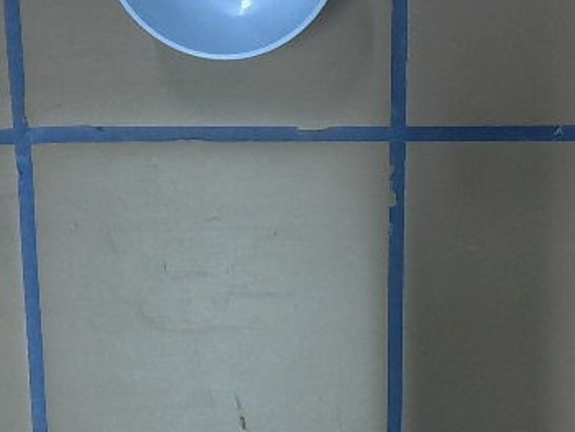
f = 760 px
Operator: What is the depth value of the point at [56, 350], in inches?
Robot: 21 inches
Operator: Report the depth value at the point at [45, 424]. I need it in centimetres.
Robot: 53 centimetres
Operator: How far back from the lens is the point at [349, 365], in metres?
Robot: 0.51 metres
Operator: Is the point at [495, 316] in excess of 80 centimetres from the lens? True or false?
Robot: False
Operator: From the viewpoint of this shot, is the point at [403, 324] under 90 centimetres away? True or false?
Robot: True
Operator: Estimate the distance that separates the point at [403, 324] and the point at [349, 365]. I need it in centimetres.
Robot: 5 centimetres
